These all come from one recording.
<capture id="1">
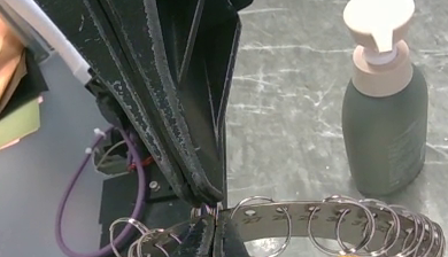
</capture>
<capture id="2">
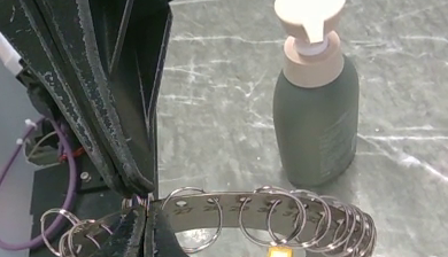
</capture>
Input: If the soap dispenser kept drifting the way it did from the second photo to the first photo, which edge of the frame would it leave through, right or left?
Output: Right
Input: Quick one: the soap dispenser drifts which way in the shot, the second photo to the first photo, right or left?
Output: Right
